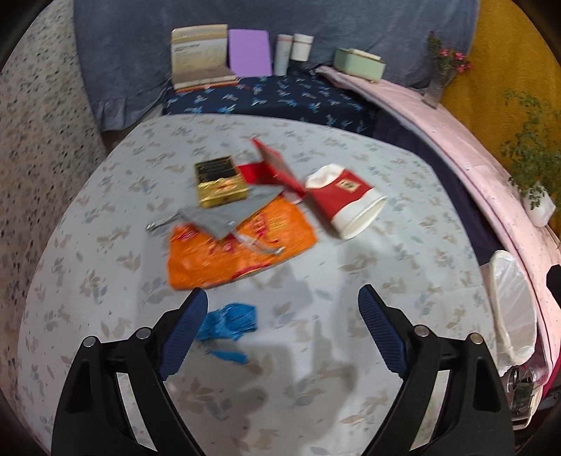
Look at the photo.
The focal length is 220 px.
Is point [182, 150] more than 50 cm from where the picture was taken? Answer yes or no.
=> no
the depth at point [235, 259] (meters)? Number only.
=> 0.188
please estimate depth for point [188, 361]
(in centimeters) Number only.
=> 14.5
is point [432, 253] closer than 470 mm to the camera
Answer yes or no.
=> yes
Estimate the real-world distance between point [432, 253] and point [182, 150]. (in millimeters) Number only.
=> 411
